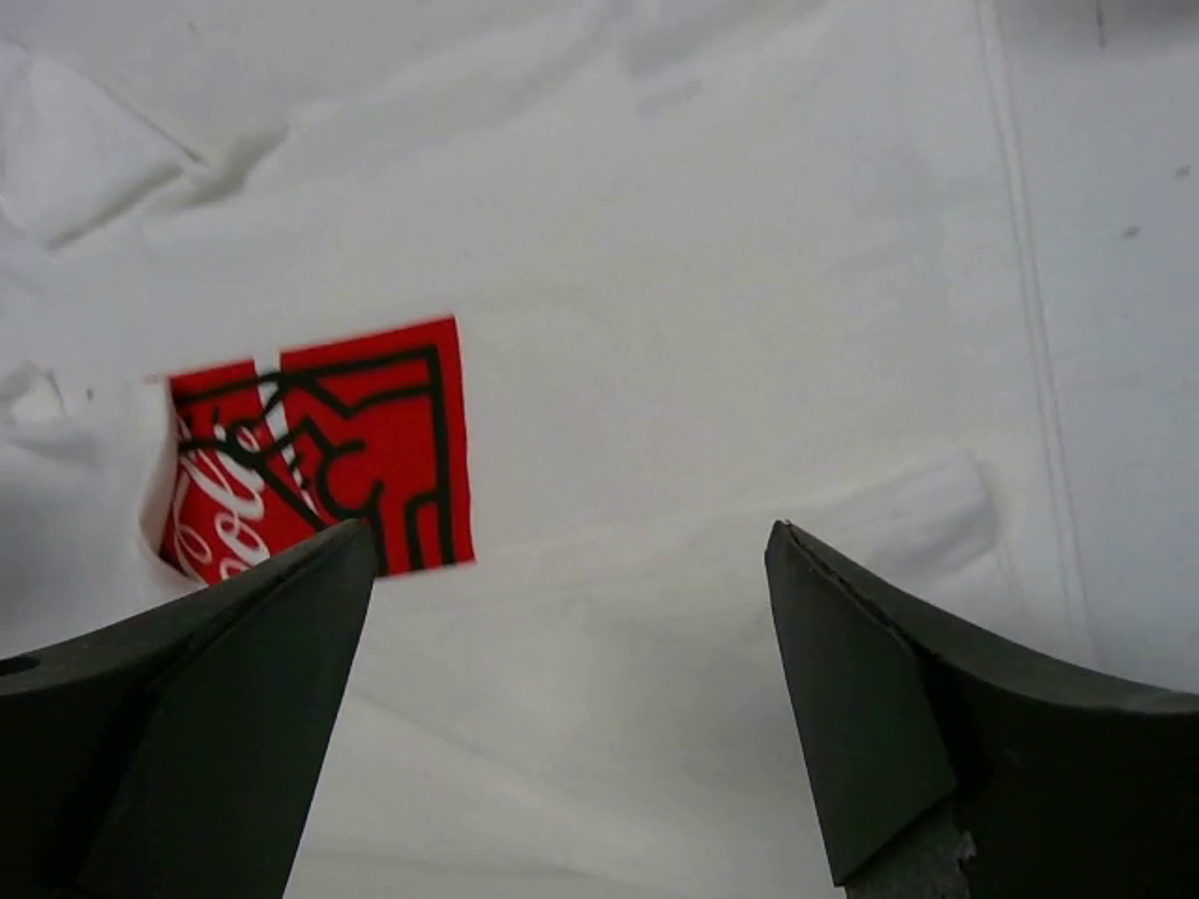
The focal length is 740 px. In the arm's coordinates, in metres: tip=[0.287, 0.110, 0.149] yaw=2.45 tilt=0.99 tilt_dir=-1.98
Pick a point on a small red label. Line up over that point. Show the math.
Small red label: at (302, 441)
Going straight down, the gripper lands at: (731, 520)
Offset right in the picture ≈ -0.211 m
Offset up in the picture ≈ 0.035 m
Picture right, in the arm's axes = (cos(yaw), sin(yaw)) = (cos(2.45), sin(2.45)) = (-0.770, 0.638)
Picture up, in the arm's axes = (-sin(yaw), cos(yaw)) = (-0.638, -0.770)
Move = offset right * picture right + offset up * picture up = -0.211 * (-0.770, 0.638) + 0.035 * (-0.638, -0.770) = (0.140, -0.162) m
Goal = tip + move = (0.287, 0.110) + (0.140, -0.162) = (0.427, -0.052) m
Length of the move = sqrt(0.140^2 + (-0.162)^2) = 0.214 m
Lined up before moving (within 0.02 m)? 0.214 >= 0.02, so no
